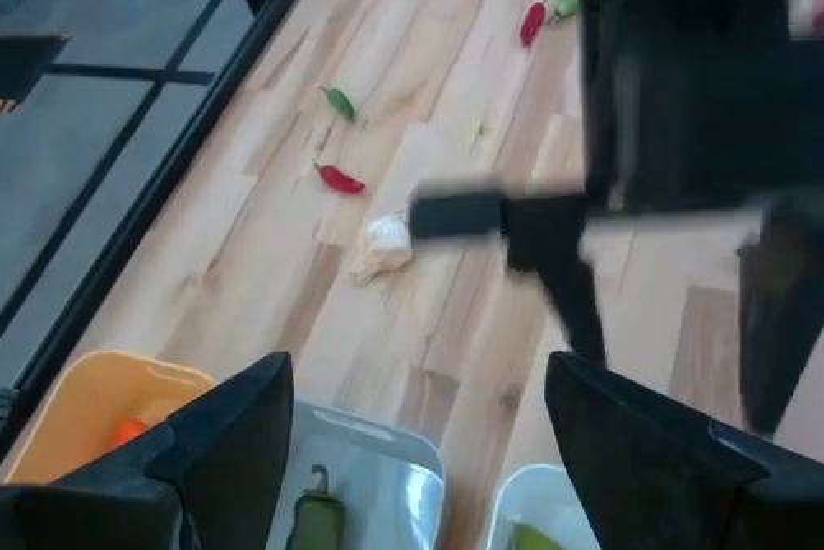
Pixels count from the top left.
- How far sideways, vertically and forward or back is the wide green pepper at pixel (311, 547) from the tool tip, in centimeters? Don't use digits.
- five centimetres to the left / twenty-two centimetres down / sixteen centimetres forward
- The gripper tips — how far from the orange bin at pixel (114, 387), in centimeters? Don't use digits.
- thirty-seven centimetres
